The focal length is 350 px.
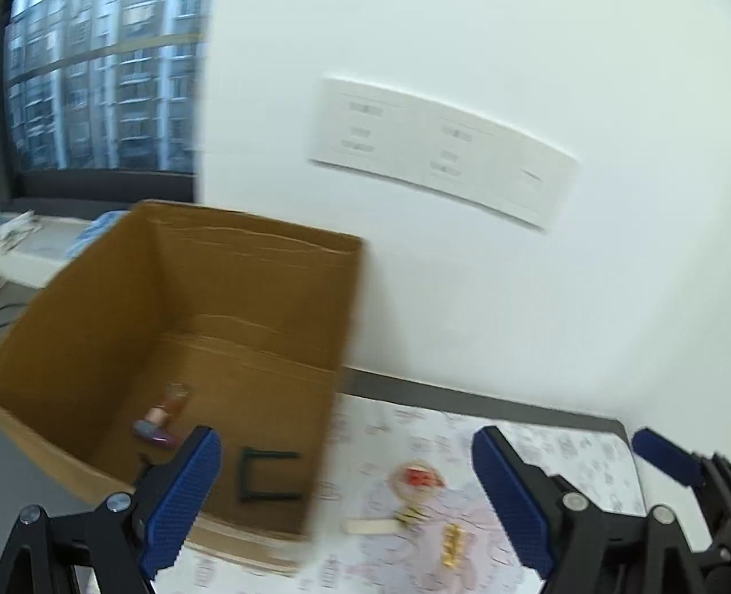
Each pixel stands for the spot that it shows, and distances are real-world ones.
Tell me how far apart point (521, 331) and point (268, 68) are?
0.43 meters

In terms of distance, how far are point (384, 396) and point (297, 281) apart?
0.21 metres

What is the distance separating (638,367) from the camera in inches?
17.94

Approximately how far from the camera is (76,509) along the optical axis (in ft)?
0.79

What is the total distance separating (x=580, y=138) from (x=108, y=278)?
0.51m

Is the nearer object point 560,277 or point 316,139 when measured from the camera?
point 316,139

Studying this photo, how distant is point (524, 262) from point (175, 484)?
1.282ft

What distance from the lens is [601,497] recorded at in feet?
1.31

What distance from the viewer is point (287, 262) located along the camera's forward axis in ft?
1.27

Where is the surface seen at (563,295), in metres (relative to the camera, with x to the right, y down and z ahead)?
(0.250, -0.008, 0.392)

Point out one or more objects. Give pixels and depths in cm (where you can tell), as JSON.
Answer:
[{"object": "window", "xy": [100, 99]}, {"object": "brown cardboard box", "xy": [254, 275], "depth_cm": 40.6}, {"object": "pink-capped bottle", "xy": [155, 433], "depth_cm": 32.7}, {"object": "small glass vial", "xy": [168, 407]}, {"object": "gold clip", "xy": [455, 542], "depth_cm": 32.9}, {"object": "dark green clip", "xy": [243, 473], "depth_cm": 33.6}]

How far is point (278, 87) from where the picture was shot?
0.28 meters

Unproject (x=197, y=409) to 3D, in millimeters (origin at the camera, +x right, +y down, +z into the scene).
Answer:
(-209, 137, 383)

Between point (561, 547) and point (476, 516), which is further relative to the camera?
point (476, 516)

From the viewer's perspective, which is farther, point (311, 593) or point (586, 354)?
point (586, 354)

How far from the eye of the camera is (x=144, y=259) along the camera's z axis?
0.37 meters

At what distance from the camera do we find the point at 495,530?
1.144ft

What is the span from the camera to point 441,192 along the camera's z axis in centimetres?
33.5
